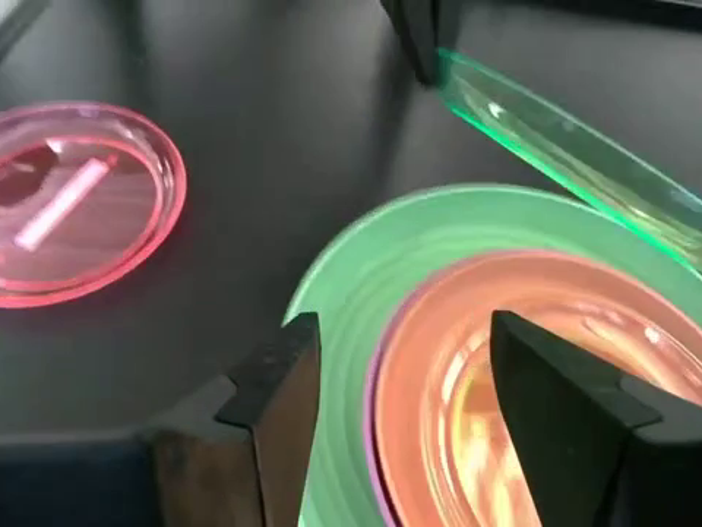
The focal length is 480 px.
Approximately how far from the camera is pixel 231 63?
38.9 cm

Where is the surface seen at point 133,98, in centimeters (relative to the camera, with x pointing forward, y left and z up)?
(35.5, 16.2, 12.3)

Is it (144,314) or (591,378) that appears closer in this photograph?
(591,378)

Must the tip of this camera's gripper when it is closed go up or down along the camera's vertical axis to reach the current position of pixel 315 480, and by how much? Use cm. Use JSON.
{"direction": "down", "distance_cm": 7.4}

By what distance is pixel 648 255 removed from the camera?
272 mm

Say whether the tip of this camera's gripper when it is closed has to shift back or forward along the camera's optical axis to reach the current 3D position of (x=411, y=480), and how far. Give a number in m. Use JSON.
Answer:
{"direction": "forward", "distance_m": 0.090}

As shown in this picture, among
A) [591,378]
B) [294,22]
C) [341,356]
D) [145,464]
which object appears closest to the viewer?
[145,464]

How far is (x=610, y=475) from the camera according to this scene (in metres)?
0.063

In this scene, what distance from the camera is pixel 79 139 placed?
1.049 feet

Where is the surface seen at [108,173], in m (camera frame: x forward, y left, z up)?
(0.308, 0.157, 0.058)

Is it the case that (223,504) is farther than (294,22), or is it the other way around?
(294,22)

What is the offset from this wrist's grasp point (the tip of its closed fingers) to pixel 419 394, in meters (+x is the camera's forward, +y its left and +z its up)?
(0.111, -0.020, -0.042)

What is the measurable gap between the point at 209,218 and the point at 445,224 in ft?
0.480

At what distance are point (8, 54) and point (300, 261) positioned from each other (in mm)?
295

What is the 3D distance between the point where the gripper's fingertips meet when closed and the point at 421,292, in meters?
0.138

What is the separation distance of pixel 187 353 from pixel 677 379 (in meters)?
0.251

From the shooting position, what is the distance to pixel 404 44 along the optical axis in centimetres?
19.3

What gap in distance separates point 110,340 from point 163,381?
38 mm

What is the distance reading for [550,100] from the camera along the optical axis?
1.340ft

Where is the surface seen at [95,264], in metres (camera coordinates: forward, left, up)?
(0.272, 0.146, 0.000)

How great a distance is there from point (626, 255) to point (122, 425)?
0.288 metres

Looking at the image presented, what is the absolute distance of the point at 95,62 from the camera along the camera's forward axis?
374mm

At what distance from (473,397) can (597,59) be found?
1.272 ft

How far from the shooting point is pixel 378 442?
0.202 m

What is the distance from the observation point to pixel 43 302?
254 mm

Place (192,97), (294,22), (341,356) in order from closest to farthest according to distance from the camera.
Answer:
(341,356) < (192,97) < (294,22)

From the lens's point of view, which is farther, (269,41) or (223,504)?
(269,41)
